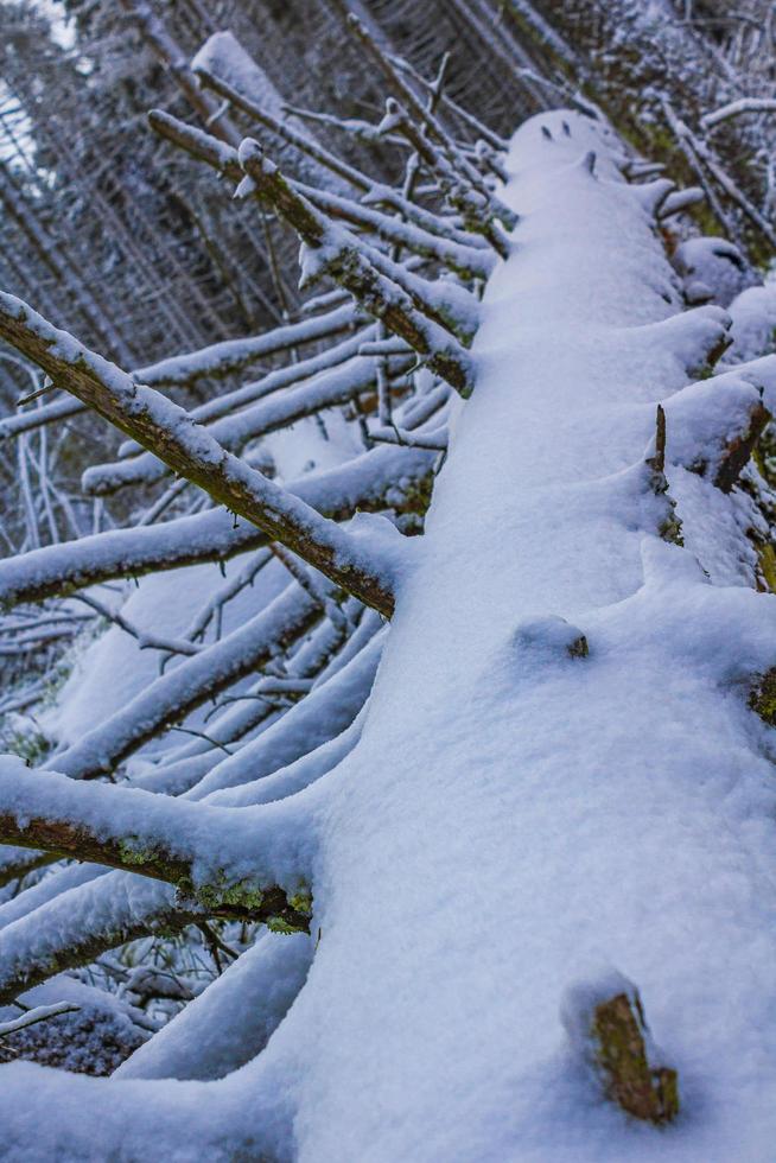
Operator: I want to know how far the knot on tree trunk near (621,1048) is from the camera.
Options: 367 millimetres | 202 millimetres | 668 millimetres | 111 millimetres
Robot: 668 millimetres
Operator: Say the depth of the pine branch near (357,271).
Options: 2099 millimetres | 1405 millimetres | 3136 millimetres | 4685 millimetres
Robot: 1405 millimetres
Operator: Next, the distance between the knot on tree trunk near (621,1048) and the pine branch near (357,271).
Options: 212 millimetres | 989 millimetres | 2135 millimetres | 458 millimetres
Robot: 989 millimetres
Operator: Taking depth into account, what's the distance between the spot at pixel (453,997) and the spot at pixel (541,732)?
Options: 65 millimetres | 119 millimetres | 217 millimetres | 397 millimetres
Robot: 217 millimetres
